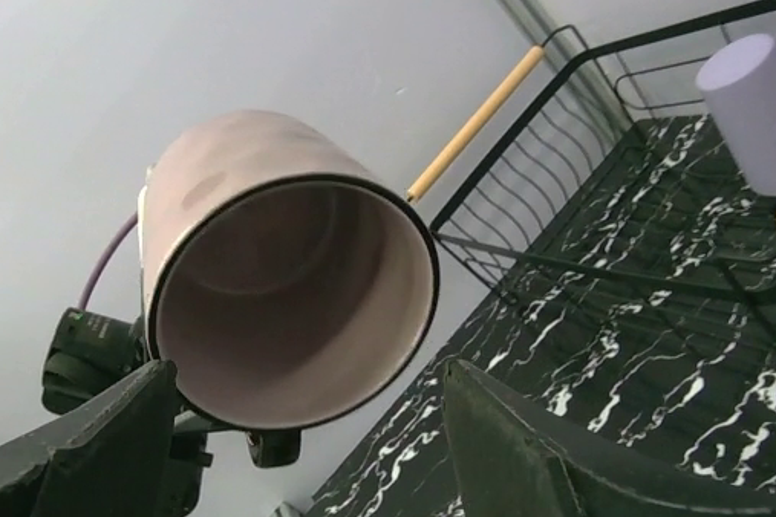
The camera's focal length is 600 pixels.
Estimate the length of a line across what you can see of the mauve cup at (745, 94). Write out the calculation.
True size ≈ 12.4 cm
Endpoints: (745, 37), (745, 176)
Size in pixels = 176 - 37 = 139 px
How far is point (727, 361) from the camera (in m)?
0.503
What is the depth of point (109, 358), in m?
0.383
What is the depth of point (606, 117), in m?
0.841
